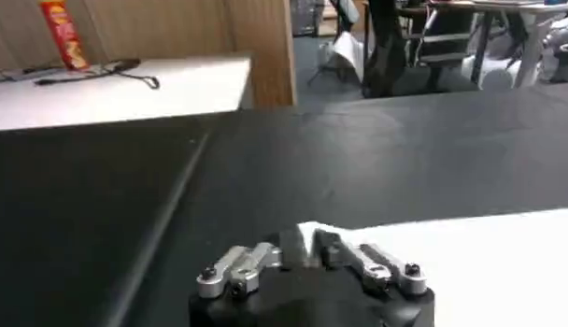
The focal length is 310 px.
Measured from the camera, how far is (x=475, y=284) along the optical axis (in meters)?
0.197

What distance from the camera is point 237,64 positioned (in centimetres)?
91.3

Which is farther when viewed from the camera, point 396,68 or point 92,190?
point 396,68

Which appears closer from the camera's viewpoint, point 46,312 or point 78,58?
point 46,312

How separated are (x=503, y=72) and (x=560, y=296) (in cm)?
285.2

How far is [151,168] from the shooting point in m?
0.409

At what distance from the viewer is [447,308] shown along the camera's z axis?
0.605 ft

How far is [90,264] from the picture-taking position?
271 mm

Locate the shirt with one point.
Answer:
(475, 264)

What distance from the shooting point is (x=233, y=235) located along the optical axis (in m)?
0.288

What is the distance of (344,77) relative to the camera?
342.0 centimetres

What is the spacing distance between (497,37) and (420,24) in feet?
4.182

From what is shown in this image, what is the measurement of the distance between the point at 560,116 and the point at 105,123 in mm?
730

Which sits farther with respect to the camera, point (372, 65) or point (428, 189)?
point (372, 65)

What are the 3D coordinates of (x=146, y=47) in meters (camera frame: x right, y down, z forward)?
(-0.536, -0.452, 1.199)

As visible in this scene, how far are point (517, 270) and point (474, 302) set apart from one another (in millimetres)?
45

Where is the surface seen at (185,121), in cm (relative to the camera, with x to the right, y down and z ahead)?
(-17.1, -7.2, 53.6)

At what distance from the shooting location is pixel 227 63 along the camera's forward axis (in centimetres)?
94.7
